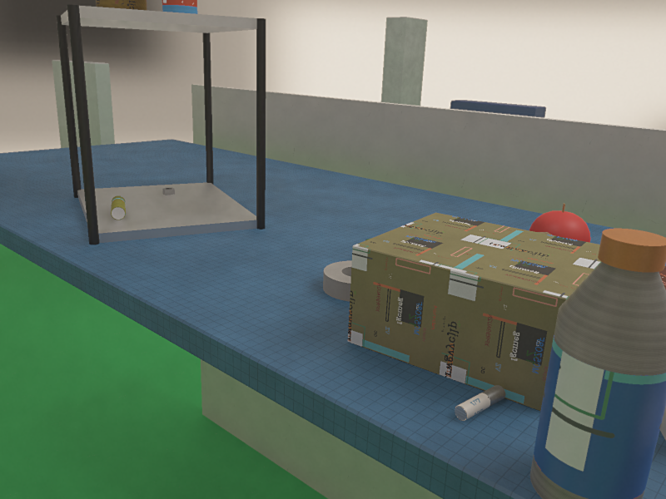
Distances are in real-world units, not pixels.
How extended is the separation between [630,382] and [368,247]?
0.225 meters

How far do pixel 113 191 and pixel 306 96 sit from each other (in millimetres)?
571

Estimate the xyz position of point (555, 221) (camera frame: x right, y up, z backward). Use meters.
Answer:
(0.257, 0.032, -0.678)

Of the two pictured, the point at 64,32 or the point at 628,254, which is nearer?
the point at 628,254

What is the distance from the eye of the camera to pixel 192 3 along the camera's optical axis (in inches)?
30.66

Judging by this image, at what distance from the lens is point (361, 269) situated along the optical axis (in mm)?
466

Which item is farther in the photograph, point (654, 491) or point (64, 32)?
point (64, 32)

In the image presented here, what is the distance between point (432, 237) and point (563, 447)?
22.4 cm

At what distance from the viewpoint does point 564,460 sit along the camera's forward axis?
0.306m

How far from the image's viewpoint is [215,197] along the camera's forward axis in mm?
917

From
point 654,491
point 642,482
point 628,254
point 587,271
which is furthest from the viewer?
point 587,271

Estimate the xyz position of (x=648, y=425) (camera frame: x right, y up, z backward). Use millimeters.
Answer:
(155, -87, -289)

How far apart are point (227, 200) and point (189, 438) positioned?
1.171 m

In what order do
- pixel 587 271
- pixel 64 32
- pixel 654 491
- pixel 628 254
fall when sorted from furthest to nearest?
pixel 64 32, pixel 587 271, pixel 654 491, pixel 628 254

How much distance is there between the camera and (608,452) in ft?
0.958

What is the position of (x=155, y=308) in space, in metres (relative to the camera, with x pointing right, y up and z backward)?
(-0.165, -0.055, -0.546)

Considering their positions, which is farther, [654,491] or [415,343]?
[415,343]

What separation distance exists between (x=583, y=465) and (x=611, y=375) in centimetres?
5.3

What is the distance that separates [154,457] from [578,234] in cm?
147.4

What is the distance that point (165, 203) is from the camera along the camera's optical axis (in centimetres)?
86.9

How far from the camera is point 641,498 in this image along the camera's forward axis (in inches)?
12.21

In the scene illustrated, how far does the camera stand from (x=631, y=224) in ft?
3.084

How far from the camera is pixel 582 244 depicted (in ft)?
1.621
